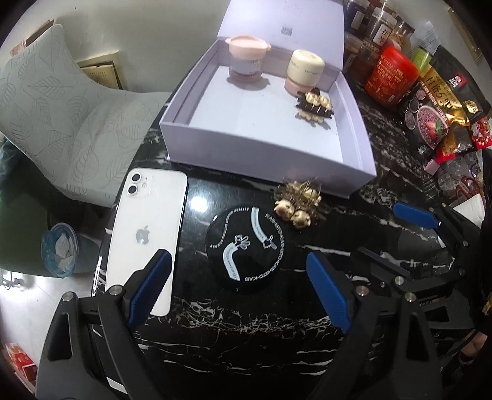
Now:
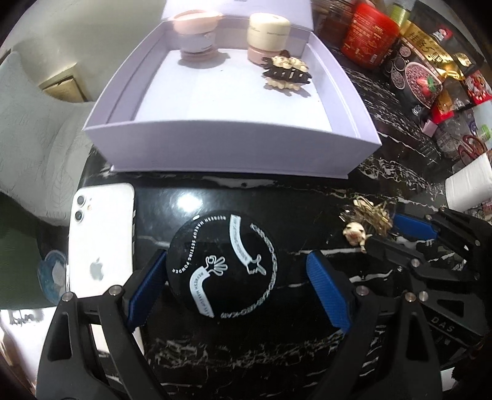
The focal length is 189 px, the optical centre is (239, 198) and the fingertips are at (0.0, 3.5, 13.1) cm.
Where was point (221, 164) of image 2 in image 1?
[256, 172]
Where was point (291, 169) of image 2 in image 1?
[307, 184]
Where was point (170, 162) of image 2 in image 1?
[219, 163]
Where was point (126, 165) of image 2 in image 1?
[183, 158]
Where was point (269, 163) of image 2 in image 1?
[291, 178]
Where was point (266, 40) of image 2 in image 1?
[302, 76]
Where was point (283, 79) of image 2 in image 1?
[311, 112]
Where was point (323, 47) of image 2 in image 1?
[347, 88]
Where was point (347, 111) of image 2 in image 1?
[356, 147]
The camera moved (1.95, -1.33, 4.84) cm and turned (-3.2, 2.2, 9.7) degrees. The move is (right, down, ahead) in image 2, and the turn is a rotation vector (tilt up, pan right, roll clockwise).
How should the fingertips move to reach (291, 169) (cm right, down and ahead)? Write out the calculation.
In image 1: (307, 184)
Lens distortion: small
With the camera's turn undone = (307, 184) rotated by (3.2, -2.2, -9.7) degrees = (295, 163)
Shift in y = 163 - 169 = -6 px, too small to triangulate
Depth by eye ≈ 14.4 cm
Right of the camera ≈ 4.1 cm
Down from the camera ≈ -2.3 cm
Offset = (right, down, depth) - fingertips = (4.1, -2.3, 14.4) - (0.0, 3.5, 13.1) = (4.1, -5.8, 1.3) cm
Between the fingers? no
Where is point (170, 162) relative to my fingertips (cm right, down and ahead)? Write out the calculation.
In image 1: (219, 163)
Lens distortion: too large to triangulate
Depth by eye ≈ 13.0 cm
Right of the camera ≈ -5.0 cm
Down from the camera ≈ -2.6 cm
Offset = (right, down, depth) - fingertips = (-5.0, -2.6, 13.0) - (0.0, 3.5, 13.1) = (-5.0, -6.1, -0.1) cm
Between the fingers? no
